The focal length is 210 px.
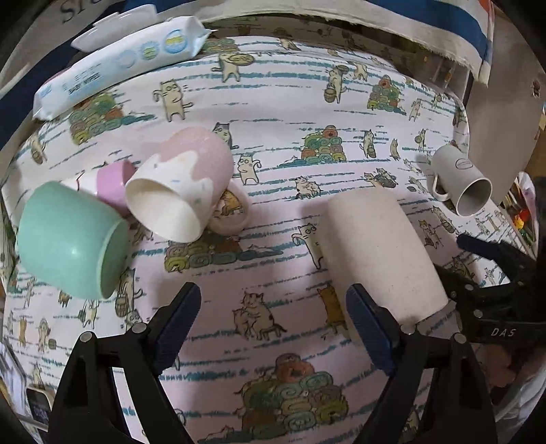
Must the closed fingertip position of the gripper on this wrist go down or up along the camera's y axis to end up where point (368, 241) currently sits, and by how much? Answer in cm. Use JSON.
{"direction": "up", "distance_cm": 2.6}

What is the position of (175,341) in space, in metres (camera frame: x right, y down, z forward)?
(-0.042, 0.049, 0.075)

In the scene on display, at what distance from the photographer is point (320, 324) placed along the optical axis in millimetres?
149

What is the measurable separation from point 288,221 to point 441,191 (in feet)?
0.92

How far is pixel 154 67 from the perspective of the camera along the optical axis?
0.14m

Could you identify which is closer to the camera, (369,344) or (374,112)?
(369,344)

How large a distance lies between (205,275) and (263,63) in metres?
0.23

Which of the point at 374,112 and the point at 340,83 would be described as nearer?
the point at 340,83

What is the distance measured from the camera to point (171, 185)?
135 millimetres

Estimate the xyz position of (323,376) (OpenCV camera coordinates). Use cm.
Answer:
(3.8, 10.8, 12.2)

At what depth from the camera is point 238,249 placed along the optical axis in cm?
19.2

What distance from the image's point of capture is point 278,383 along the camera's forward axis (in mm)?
119

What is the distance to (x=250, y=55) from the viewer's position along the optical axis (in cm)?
16.7

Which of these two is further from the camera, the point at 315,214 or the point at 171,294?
the point at 315,214

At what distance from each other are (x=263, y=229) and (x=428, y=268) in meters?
0.15

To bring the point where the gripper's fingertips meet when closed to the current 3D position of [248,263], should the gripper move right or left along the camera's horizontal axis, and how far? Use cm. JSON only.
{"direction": "left", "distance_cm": 2.1}

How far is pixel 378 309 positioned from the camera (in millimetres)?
81

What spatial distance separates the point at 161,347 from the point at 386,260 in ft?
0.44

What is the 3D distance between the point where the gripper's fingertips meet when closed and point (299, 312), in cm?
4.6

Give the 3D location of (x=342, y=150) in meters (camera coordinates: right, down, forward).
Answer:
(0.111, -0.123, 0.303)

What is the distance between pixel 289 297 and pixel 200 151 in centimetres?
14.3

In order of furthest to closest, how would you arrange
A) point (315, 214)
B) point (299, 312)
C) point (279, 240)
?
point (315, 214)
point (279, 240)
point (299, 312)

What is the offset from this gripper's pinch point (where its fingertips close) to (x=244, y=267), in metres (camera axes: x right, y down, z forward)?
(-0.024, -0.001, 0.050)

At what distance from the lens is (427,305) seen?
96 millimetres

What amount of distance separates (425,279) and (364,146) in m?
0.27

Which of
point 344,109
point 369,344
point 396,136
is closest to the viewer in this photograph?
point 369,344

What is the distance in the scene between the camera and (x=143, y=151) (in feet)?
0.68
